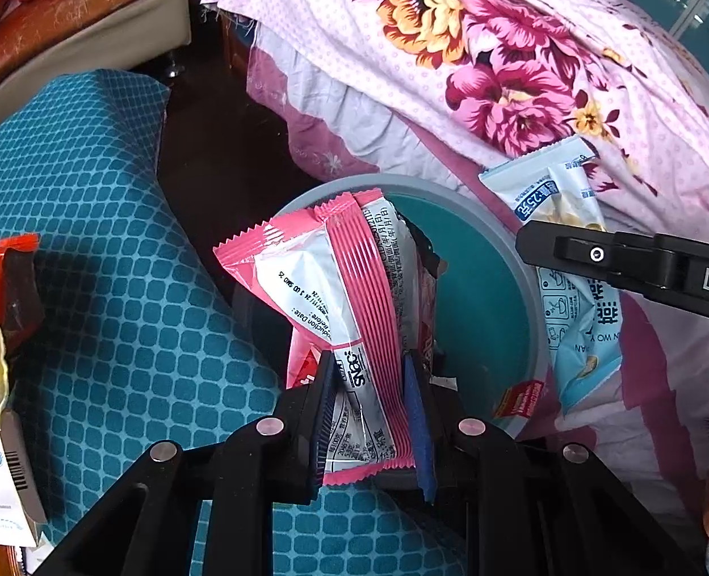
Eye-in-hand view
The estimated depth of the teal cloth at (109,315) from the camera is 0.15m.
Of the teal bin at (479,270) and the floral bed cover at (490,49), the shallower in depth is the floral bed cover.
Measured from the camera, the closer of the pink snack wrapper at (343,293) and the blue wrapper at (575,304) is the pink snack wrapper.
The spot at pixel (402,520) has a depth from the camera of 0.14m.
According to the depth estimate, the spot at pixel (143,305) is 0.15m from the camera.
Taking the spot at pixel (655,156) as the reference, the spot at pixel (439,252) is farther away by 0.14m.
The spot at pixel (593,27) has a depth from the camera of 0.23m.
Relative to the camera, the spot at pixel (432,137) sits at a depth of 0.34m.
